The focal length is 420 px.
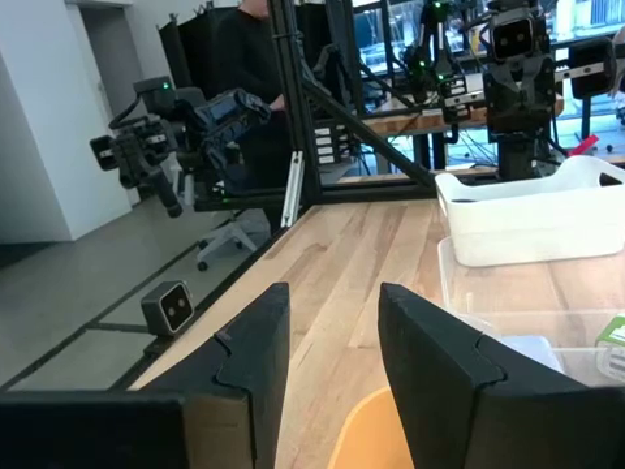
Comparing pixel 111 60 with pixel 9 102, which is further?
pixel 111 60

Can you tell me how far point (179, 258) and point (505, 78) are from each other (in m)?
2.751

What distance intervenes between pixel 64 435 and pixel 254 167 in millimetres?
936

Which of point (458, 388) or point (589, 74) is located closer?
point (458, 388)

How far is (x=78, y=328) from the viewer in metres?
2.244

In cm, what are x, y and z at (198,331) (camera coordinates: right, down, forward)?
(-12.4, 10.6, 45.8)

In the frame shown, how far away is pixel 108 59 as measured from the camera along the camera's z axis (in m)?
4.324

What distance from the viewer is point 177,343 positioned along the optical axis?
442 mm

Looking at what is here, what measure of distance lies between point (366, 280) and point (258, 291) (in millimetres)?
135

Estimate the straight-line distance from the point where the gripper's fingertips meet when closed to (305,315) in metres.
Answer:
0.351

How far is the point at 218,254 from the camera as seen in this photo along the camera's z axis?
2.915 metres

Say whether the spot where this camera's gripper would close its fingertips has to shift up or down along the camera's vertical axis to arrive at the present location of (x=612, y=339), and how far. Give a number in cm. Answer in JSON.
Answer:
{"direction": "down", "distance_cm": 5.6}

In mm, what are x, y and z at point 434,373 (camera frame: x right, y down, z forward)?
(21, 24, 75)

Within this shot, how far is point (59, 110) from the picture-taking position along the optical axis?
3.498m

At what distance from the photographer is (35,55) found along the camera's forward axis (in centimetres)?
332.2

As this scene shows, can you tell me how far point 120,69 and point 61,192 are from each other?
5.251 ft

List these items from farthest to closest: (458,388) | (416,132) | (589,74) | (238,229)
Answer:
(238,229)
(416,132)
(589,74)
(458,388)

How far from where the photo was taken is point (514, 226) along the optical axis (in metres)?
0.457

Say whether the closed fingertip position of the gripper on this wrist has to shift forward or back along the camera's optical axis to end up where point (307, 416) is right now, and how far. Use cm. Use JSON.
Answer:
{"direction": "forward", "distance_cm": 20.9}

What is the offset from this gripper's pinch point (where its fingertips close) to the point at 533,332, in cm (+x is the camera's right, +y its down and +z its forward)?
(17.9, 6.5, 25.3)

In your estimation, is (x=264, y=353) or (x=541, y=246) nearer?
(x=264, y=353)

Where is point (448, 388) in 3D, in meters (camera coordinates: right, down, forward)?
(0.022, 0.025, 0.070)

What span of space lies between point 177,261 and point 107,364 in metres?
1.093

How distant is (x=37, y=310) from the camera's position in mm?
2551

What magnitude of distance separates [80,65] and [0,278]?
6.341 feet

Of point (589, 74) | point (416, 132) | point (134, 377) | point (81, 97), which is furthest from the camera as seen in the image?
point (81, 97)

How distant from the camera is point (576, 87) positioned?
19.76 inches
